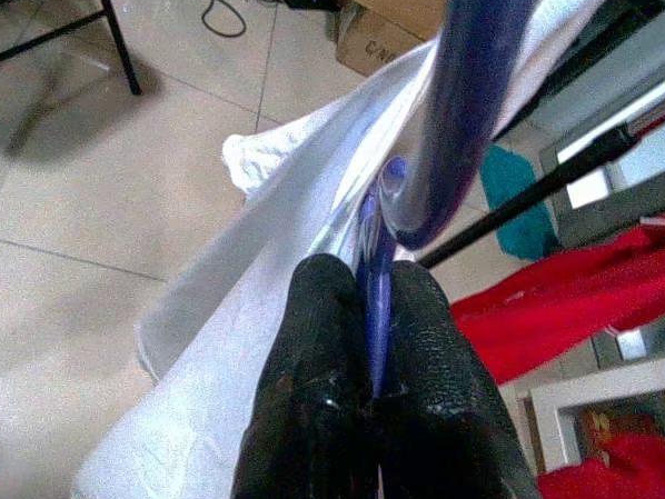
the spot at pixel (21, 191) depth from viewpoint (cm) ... 85.0
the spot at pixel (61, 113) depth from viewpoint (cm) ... 94.7
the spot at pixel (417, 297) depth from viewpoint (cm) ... 7.3
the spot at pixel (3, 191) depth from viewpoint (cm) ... 83.9
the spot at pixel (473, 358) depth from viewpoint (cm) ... 6.4
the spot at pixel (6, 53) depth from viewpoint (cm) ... 81.8
